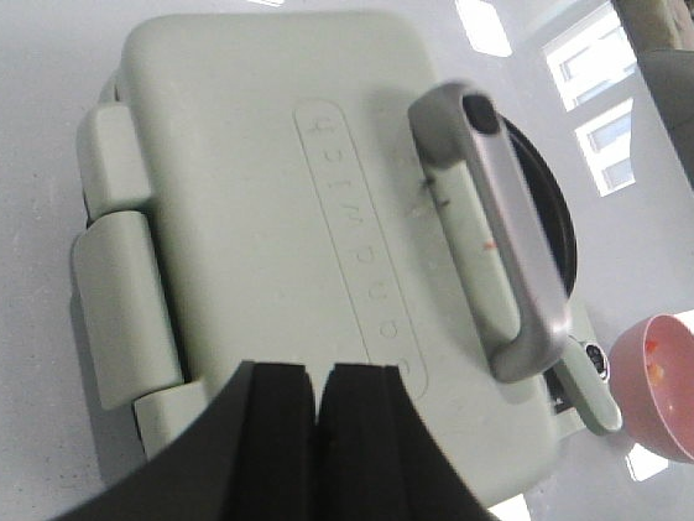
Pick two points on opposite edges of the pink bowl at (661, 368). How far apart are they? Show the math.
True size ≈ 12.9 cm
Edges: (662, 314), (662, 456)
Apparent size = 456 − 314 = 142 px
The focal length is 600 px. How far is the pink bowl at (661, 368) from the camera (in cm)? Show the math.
Distance = focal length × true size ÷ apparent size = 600 × 12.9 ÷ 142 = 54.5 cm
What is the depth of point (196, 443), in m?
0.09
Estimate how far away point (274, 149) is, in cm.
27.8
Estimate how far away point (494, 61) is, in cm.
66.5
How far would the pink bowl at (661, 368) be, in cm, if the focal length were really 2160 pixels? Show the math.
Distance = focal length × true size ÷ apparent size = 2160 × 12.9 ÷ 142 = 196.2 cm
